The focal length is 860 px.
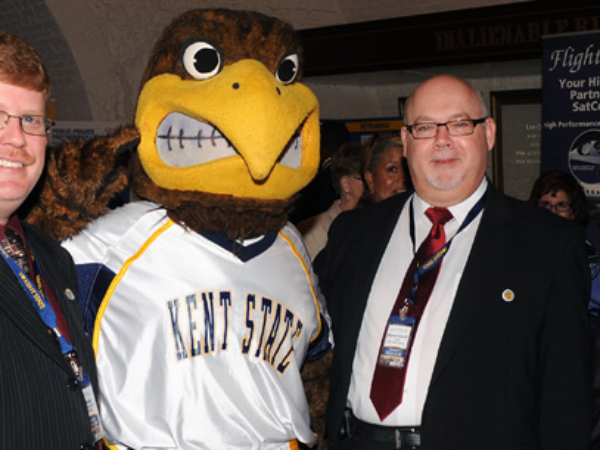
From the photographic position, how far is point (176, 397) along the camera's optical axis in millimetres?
2197

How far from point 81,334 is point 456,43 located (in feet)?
21.3

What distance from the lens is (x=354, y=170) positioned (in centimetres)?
522

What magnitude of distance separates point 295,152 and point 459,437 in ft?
2.96

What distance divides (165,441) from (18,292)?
2.14 ft

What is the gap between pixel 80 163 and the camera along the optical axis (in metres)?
2.34

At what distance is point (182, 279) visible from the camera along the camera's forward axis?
2.24 m

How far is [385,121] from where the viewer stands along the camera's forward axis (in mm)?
9008

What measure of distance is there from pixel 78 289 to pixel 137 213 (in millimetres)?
262

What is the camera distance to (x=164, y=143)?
2305 millimetres

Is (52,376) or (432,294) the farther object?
(432,294)

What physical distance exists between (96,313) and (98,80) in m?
6.40

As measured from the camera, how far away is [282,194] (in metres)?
2.39

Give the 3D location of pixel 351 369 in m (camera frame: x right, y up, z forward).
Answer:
(0.15, -0.42, 2.49)

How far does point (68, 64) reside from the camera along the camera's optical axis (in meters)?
8.21

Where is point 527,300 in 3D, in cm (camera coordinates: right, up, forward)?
(62, -21, 232)

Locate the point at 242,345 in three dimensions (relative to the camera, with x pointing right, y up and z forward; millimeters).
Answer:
(-151, -317, 2257)

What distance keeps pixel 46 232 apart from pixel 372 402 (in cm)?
100

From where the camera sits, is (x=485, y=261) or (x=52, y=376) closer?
(x=52, y=376)

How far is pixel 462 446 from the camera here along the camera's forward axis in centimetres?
227

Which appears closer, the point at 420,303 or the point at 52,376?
the point at 52,376
